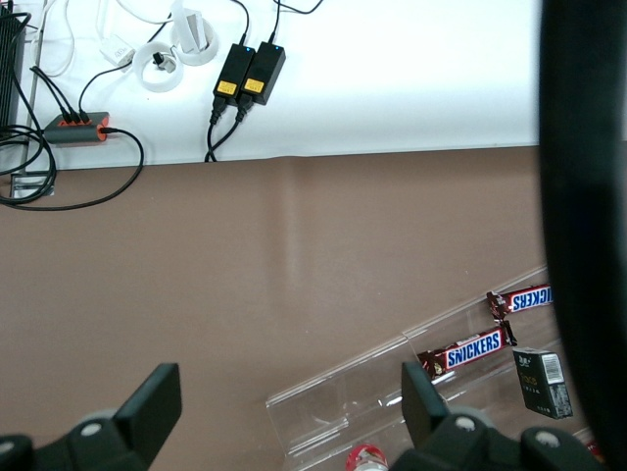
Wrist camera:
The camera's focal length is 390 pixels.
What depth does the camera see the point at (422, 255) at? Depth: 61.1 cm.
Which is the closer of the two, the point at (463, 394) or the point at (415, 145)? Should be the point at (463, 394).
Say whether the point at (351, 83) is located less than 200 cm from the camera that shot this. yes
